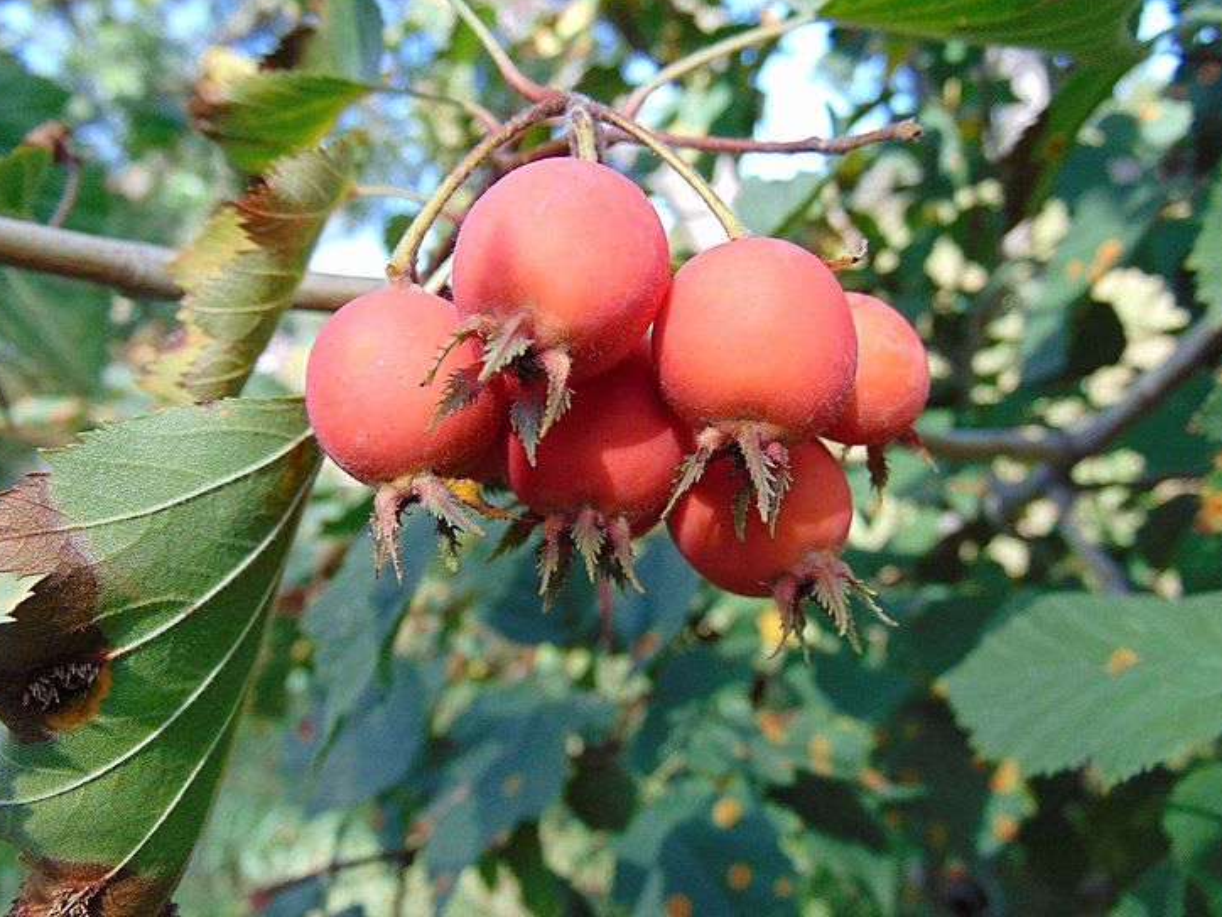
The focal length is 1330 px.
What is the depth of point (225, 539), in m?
0.126
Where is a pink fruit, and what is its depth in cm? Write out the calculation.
Location: (557, 279)
Endpoints: (524, 444), (594, 164)
Span in the image = √((594 - 524)² + (444 - 164)²) = 289 px
Actual span ≈ 2.4 cm
Distance = focal length × actual span / span in the image = 1330 × 2.4 / 289 = 11.0 cm
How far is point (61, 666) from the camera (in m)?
0.116
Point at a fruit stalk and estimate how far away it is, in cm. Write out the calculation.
Location: (461, 176)
Endpoints: (387, 274), (554, 95)
Span in the image = √((554 - 387)² + (274 - 95)²) = 245 px
Actual span ≈ 2.2 cm
Distance = focal length × actual span / span in the image = 1330 × 2.2 / 245 = 11.9 cm
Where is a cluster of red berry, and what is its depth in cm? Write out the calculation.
Location: (621, 390)
Endpoints: (318, 340), (910, 436)
Span in the image = √((910 - 318)² + (436 - 340)²) = 600 px
Actual span ≈ 5.0 cm
Distance = focal length × actual span / span in the image = 1330 × 5.0 / 600 = 11.1 cm
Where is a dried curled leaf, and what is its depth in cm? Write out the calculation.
Location: (245, 276)
Endpoints: (167, 401), (343, 137)
Span in the image = √((343 - 167)² + (401 - 137)²) = 317 px
Actual span ≈ 3.3 cm
Distance = focal length × actual span / span in the image = 1330 × 3.3 / 317 = 13.8 cm
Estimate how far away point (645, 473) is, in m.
0.116
